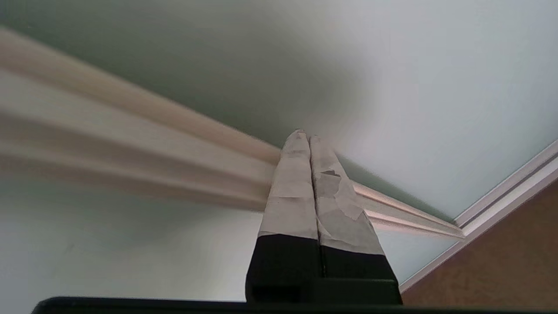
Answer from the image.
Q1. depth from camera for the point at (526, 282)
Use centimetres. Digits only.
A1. 66.5

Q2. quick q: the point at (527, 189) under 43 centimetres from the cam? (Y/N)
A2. N

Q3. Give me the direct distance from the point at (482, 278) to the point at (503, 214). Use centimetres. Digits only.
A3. 17.5

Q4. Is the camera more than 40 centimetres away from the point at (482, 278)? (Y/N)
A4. Y

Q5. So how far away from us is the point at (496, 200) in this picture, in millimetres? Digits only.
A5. 696

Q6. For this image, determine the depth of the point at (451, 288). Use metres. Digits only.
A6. 0.738

